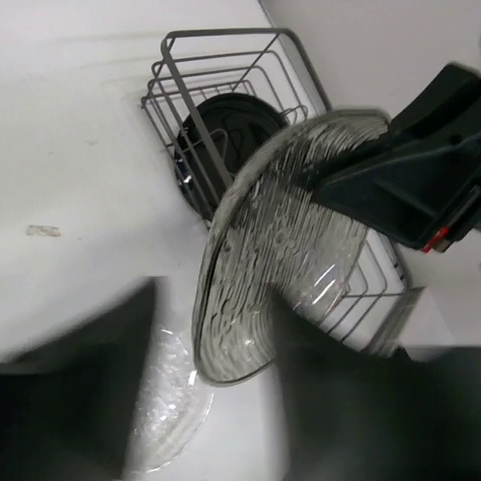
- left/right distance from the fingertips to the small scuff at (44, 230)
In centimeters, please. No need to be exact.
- left by 17 centimeters
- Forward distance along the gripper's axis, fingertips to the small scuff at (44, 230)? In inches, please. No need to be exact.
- about 6 inches
